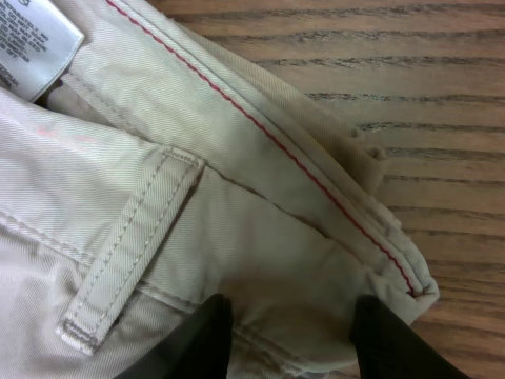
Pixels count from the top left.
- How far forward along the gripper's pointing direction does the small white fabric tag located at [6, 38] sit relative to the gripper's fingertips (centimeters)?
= 5.1
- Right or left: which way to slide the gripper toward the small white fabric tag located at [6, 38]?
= left
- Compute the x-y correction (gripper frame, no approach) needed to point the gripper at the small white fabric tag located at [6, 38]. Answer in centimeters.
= 9.6 to the left, 7.0 up
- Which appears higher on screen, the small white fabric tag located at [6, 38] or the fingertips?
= the small white fabric tag located at [6, 38]
